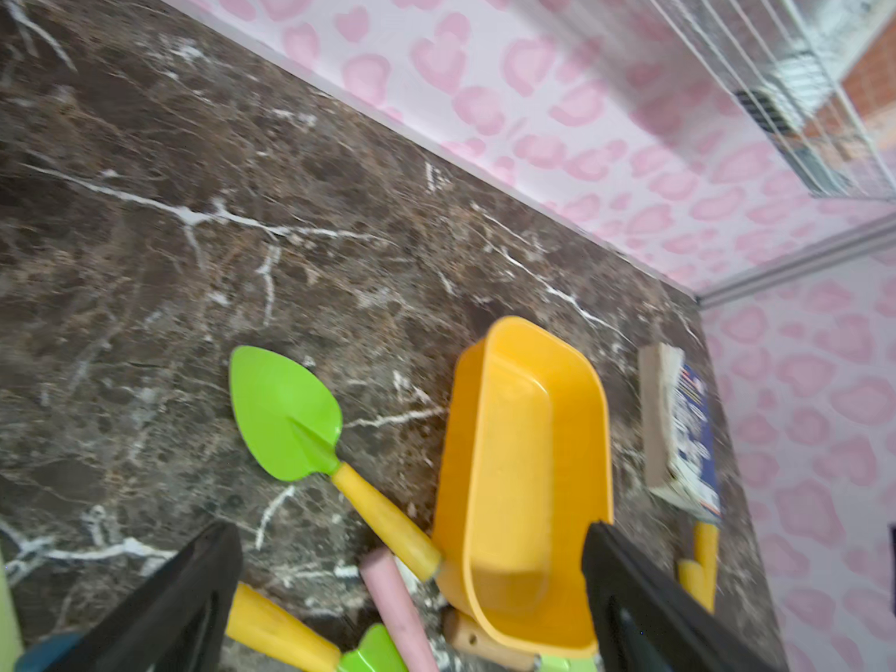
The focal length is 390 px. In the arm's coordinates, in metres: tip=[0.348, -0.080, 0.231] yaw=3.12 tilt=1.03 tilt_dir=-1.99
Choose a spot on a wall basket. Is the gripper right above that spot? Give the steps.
Wall basket: pixel (806, 127)
Going straight down, the gripper lands at: (231, 527)
Offset right in the picture ~ 0.309 m
Offset up in the picture ~ 0.257 m
Picture right, in the arm's axes = (cos(yaw), sin(yaw)) = (cos(3.12), sin(3.12)) = (-1.000, 0.022)
Picture up, in the arm's axes = (-sin(yaw), cos(yaw)) = (-0.022, -1.000)
Move = offset right * picture right + offset up * picture up = 0.309 * (-1.000, 0.022) + 0.257 * (-0.022, -1.000) = (-0.315, -0.250) m
Goal = tip + move = (0.348, -0.080) + (-0.315, -0.250) = (0.033, -0.330) m
Length of the move = sqrt((-0.315)**2 + (-0.250)**2) = 0.402 m
Lined up (within 0.02 m)? 0.402 >= 0.02, so no
